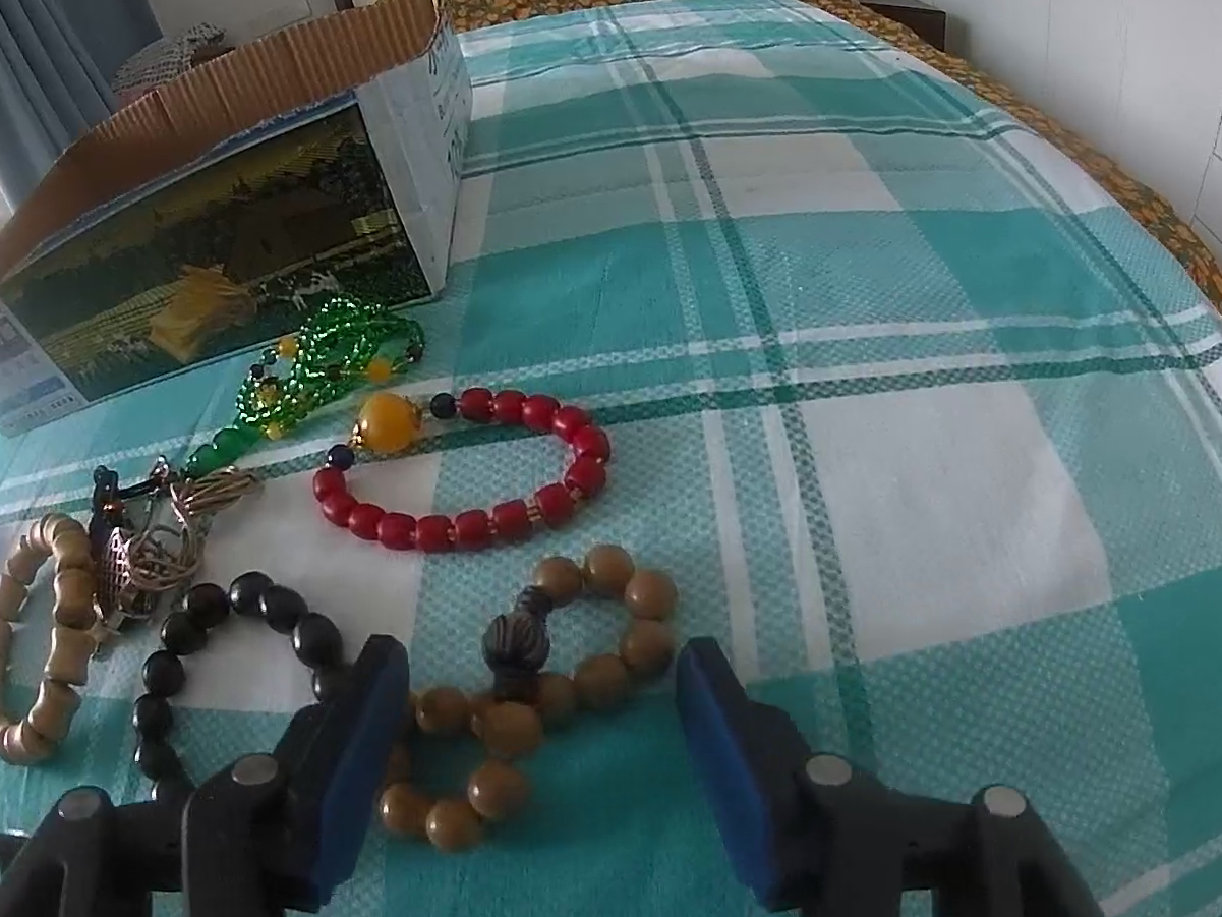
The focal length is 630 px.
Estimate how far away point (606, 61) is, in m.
0.370
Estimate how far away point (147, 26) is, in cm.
164.4
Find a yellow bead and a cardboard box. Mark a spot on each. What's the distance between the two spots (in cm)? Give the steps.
Yellow bead: at (389, 423), depth ≈ 17.0 cm
Cardboard box: at (293, 170), depth ≈ 17.2 cm
Offset across the image ≈ 9.2 cm
Depth offset = 17.2 − 17.0 = 0.2 cm
Distance = √(offset across the image² + depth offset²) = √(9.2² + 0.2²) = 9.2 cm
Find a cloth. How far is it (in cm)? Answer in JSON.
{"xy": [988, 506], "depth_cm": 12.6}
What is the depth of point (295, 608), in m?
0.143
